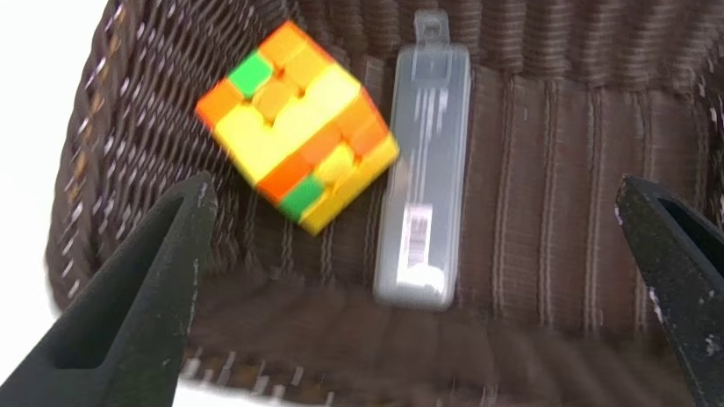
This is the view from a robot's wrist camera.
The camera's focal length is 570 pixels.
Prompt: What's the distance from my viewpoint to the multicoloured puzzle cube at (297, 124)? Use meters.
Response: About 0.229m

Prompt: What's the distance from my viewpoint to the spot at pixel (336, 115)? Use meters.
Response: About 0.228m

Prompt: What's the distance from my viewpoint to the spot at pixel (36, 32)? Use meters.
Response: About 0.357m

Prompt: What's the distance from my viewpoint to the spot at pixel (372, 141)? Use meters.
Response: About 0.250m

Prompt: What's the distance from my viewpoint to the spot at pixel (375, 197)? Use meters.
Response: About 0.290m

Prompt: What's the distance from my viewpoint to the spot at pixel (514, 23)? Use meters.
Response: About 0.272m

